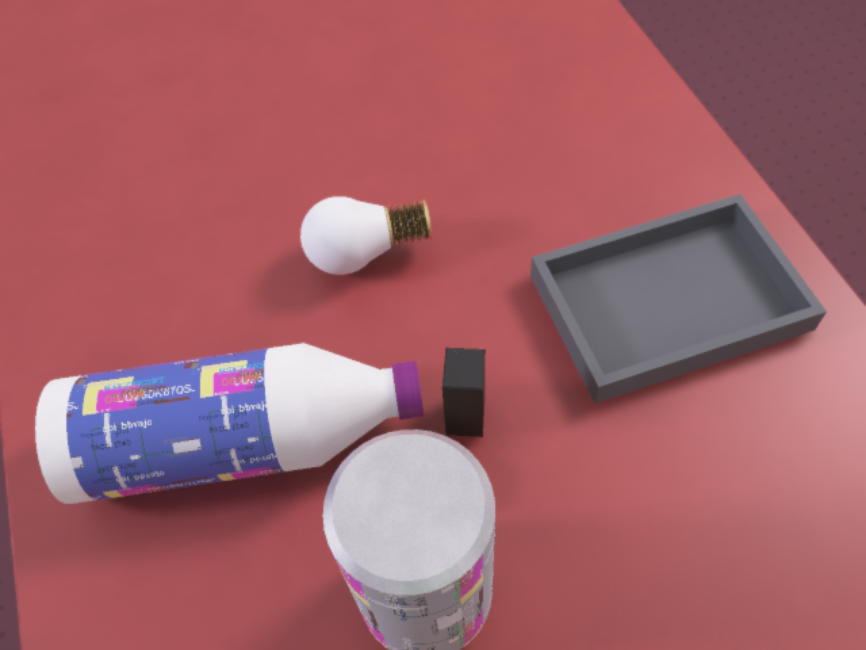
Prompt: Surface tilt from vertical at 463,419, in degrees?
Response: 0 deg

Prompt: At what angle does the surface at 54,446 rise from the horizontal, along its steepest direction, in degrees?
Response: 32 deg

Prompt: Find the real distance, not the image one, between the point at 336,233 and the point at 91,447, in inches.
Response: 7.1 inches

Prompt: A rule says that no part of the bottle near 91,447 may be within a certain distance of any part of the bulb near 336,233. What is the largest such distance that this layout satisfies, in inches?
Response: 2.6 inches

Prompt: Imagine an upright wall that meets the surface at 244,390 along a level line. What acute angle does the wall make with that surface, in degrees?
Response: 82 deg

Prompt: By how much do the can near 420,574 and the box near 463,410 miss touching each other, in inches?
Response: 2.1 inches

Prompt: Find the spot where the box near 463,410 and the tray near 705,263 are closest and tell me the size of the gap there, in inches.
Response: 2.2 inches

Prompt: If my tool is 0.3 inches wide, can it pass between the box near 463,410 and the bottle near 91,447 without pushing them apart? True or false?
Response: true

